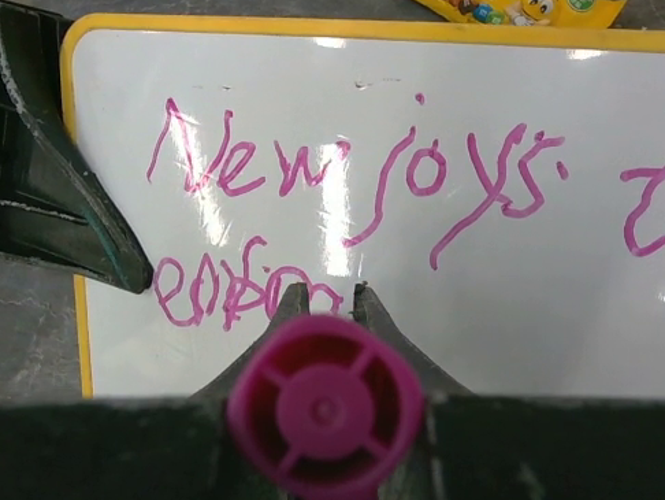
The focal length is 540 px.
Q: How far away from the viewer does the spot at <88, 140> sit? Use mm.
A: 223 millimetres.
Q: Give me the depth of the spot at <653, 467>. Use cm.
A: 4 centimetres.
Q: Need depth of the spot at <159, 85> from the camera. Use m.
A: 0.20 metres.
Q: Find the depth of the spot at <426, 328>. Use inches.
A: 7 inches.
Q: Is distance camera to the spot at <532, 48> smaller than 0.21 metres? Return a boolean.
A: True
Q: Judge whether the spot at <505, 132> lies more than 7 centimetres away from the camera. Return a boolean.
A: True
